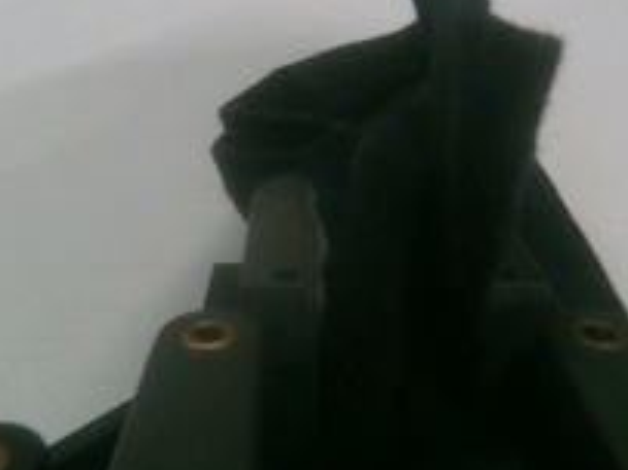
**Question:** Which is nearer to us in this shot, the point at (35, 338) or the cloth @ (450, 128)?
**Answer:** the cloth @ (450, 128)

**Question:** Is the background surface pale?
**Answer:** Yes, whitish grey.

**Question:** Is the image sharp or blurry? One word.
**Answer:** Blurry

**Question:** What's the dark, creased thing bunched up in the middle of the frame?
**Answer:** A piece of black fabric

